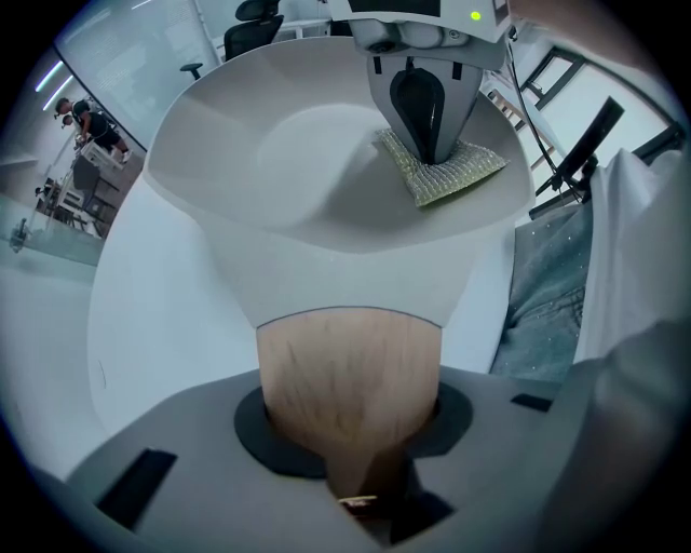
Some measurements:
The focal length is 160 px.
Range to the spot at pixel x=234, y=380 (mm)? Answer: 63 millimetres.
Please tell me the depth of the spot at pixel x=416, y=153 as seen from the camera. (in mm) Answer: 136 millimetres.
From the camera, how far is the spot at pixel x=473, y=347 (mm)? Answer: 146 millimetres.
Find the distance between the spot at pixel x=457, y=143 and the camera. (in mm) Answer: 119 millimetres.
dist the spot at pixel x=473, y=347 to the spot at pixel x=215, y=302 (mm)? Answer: 273 millimetres.
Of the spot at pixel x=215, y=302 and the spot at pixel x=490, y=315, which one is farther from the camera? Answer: The spot at pixel x=490, y=315.
